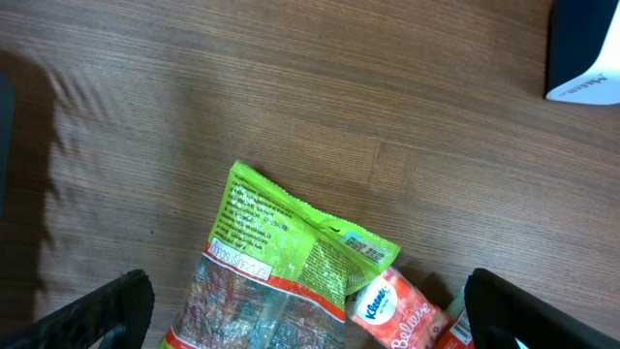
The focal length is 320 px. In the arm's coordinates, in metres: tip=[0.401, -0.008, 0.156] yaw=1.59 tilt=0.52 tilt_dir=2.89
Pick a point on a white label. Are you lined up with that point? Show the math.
White label: pixel (235, 258)
Where the gripper would land: (281, 230)
Gap right in the picture ≈ -0.032 m
Gap up in the picture ≈ -0.020 m
Picture right, in the arm's axes = (cos(yaw), sin(yaw)) = (cos(1.59), sin(1.59)) = (-0.019, 1.000)
Picture up, in the arm's axes = (-sin(yaw), cos(yaw)) = (-1.000, -0.019)
Move = gap right × picture right + gap up × picture up = -0.032 × (-0.019, 1.000) + (-0.020) × (-1.000, -0.019) = (0.021, -0.032) m
Target = tip + move = (0.401, -0.008) + (0.021, -0.032) = (0.422, -0.040) m
Distance to move = √(0.021² + (-0.032)²) = 0.038 m
Lined up (within 0.02 m)? 0.038 ≥ 0.02, so no
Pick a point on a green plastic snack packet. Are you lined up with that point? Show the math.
Green plastic snack packet: pixel (292, 257)
Where the gripper would land: (281, 230)
Gap right in the picture ≈ 0.007 m
Gap up in the picture ≈ -0.019 m
Picture right, in the arm's axes = (cos(yaw), sin(yaw)) = (cos(1.59), sin(1.59)) = (-0.019, 1.000)
Picture up, in the arm's axes = (-sin(yaw), cos(yaw)) = (-1.000, -0.019)
Move = gap right × picture right + gap up × picture up = 0.007 × (-0.019, 1.000) + (-0.019) × (-1.000, -0.019) = (0.019, 0.007) m
Target = tip + move = (0.401, -0.008) + (0.019, 0.007) = (0.420, -0.001) m
Distance to move = √(0.019² + 0.007²) = 0.02025 m
Lined up (within 0.02 m)? 0.02025 ≥ 0.02, so no
